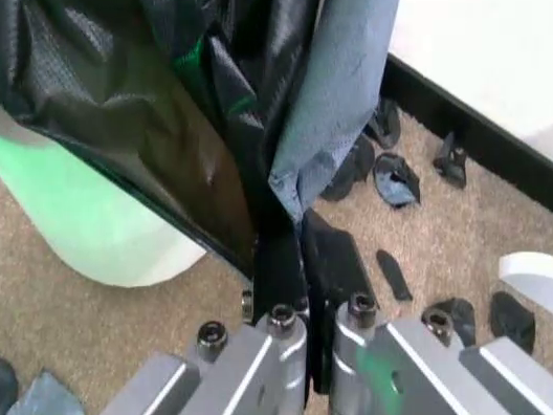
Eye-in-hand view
<question>Would you say pixel column 105, row 365 or pixel column 458, row 23 is farther from the camera? Answer in a sentence.</question>
<answer>It would be pixel column 458, row 23.</answer>
<question>Distance of pixel column 300, row 224 from the lens? Tell me briefly.</question>
<answer>Around 0.12 meters.</answer>
<question>need distance pixel column 300, row 224 to pixel column 458, row 23
Answer in a sentence.</question>
<answer>That's roughly 0.40 meters.</answer>
<question>Farther one, pixel column 391, row 265 or pixel column 98, row 269? Answer in a sentence.</question>
<answer>I'd go with pixel column 391, row 265.</answer>
<question>What is the distance between pixel column 111, row 257 and pixel column 391, row 265, measured point to point? Tell me briefly.</question>
<answer>Around 0.30 meters, point to point.</answer>
<question>Where along the depth axis is pixel column 111, row 257, counting from the camera? Tell me briefly.</question>
<answer>Estimated at 0.25 meters.</answer>
